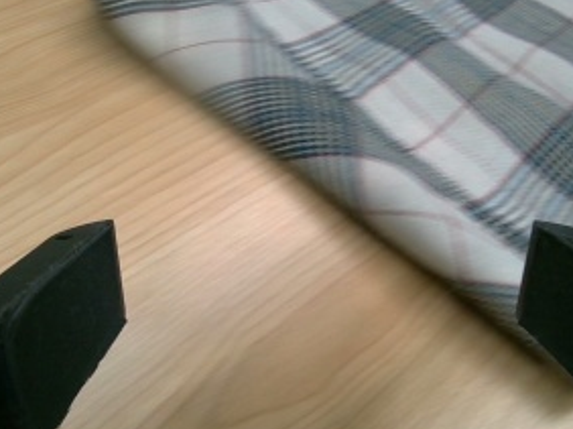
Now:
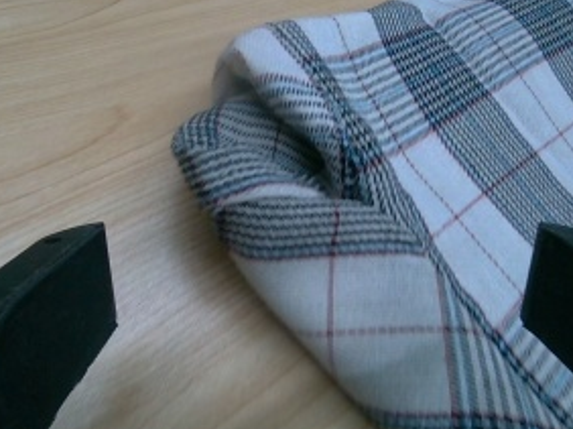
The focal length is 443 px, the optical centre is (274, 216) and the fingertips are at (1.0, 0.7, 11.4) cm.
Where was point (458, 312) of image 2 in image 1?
[255, 33]
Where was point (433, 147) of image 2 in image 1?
out of view
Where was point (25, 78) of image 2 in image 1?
out of view
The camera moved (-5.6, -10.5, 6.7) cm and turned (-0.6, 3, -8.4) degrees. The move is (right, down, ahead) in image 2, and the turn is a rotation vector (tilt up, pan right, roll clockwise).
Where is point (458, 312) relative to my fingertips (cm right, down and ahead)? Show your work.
In image 1: (255, 33)
Lens distortion: small
Without the rotation = (255, 33) rotated by (0.6, -3, 8.4) degrees = (259, 25)
Parallax in y = 25 − 312 = -287 px
Pixels from centre = 25 − 216 = -191 px
Depth = (focal length × move down − pixels from centre × move ahead) ÷ parallax = (443 × (-10.5) − (-191) × 6.7) ÷ (-287) = (-4651.5 − (-1279.7)) ÷ (-287) = -3371.8 ÷ (-287) = 11.7 cm
Right of the camera = (x − centre x) × depth ÷ focal length = (458 − 274) × 11.7 ÷ 443 = 4.9 cm
Down from the camera = (y − centre y) × depth ÷ focal length = (312 − 216) × 11.7 ÷ 443 = 2.5 cm
Offset = (right, down, depth) − fingertips = (4.9, 2.5, 11.7) − (1.0, 0.7, 11.4) = (3.9, 1.8, 0.3) cm
If I closed now, would that point be between the fingertips? no
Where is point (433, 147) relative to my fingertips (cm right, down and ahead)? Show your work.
In image 1: out of view, so can't triangulate
Depth by eye ≈ 15.1 cm
Right of the camera = (x − centre x) × depth ÷ focal length = (433 − 274) × 15.1 ÷ 443 = 5.4 cm
Down from the camera = (y − centre y) × depth ÷ focal length = (147 − 216) × 15.1 ÷ 443 = -2.4 cm
Offset = (right, down, depth) − fingertips = (5.4, -2.4, 15.1) − (1.0, 0.7, 11.4) = (4.4, -3.1, 3.7) cm
If I closed now, would that point be between the fingertips? no
